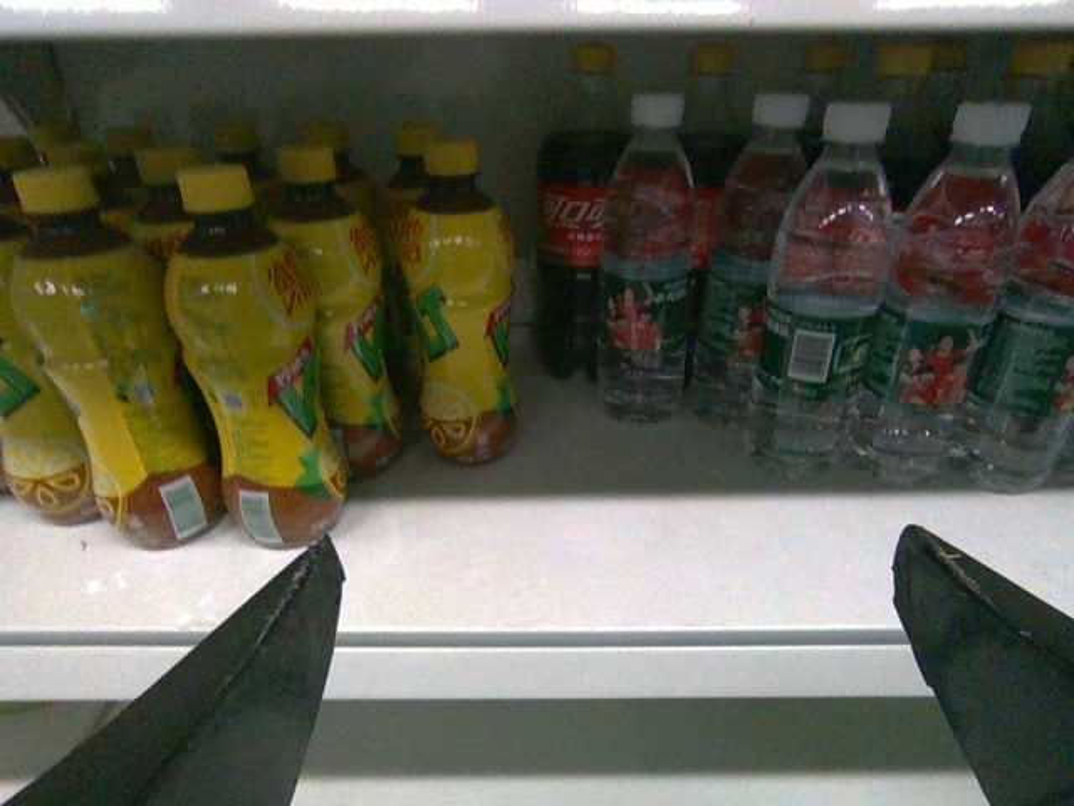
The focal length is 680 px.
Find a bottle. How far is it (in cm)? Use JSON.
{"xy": [833, 242], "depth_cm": 37.5}
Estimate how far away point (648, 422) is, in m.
0.512
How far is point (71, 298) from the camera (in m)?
0.305
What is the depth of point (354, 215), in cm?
37.2
